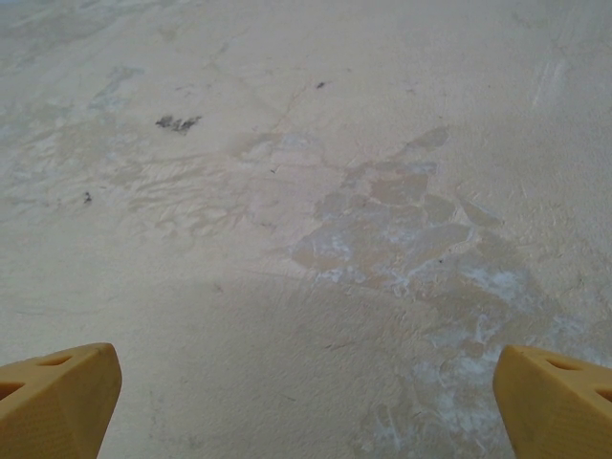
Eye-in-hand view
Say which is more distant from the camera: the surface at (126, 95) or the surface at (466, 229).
the surface at (126, 95)
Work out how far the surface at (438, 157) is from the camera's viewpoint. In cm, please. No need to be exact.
20 cm
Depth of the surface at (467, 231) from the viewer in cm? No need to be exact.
17 cm
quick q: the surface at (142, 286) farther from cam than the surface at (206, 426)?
yes
